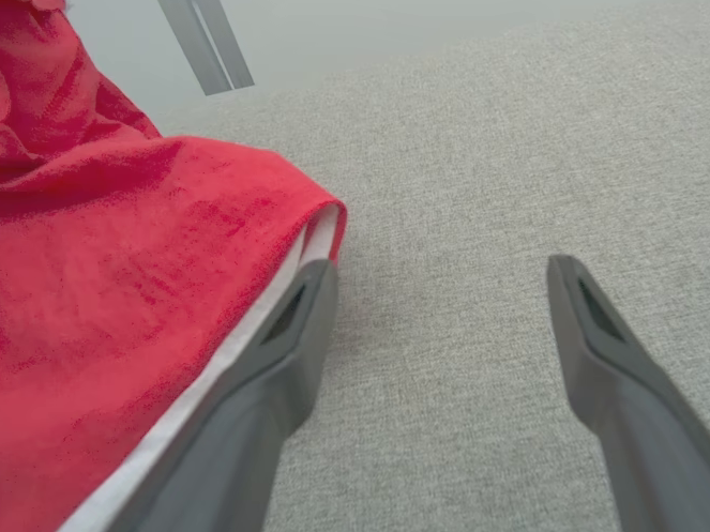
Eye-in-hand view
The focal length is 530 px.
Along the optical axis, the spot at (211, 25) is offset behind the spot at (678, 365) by 57.3 centimeters.
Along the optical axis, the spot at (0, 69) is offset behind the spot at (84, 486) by 2.7 centimeters.
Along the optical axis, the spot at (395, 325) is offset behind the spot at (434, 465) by 3.8 centimeters.
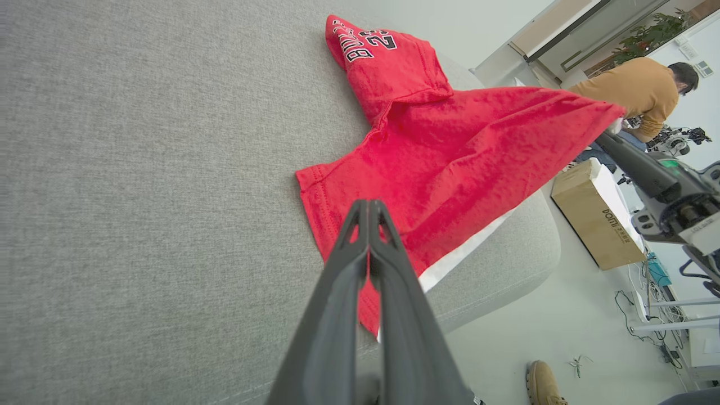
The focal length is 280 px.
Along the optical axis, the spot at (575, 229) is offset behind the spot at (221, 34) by 146.0 centimeters.
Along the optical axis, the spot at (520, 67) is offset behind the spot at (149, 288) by 319.9 centimeters.
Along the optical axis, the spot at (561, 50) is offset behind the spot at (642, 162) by 342.8 centimeters.
